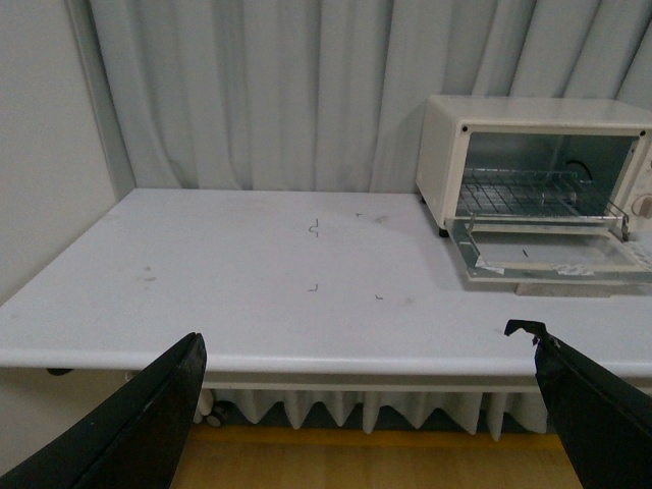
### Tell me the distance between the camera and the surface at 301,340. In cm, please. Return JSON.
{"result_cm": 46.8}

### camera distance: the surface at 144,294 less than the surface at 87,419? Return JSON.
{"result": false}

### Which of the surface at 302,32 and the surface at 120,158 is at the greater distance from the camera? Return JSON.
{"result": "surface at 120,158"}

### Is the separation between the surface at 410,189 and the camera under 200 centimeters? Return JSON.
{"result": true}

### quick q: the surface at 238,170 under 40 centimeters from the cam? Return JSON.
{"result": false}

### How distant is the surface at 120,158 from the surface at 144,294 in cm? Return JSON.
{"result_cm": 38.4}

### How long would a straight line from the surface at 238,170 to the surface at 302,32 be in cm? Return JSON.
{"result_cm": 28.1}

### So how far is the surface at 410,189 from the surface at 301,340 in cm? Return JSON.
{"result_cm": 45.5}

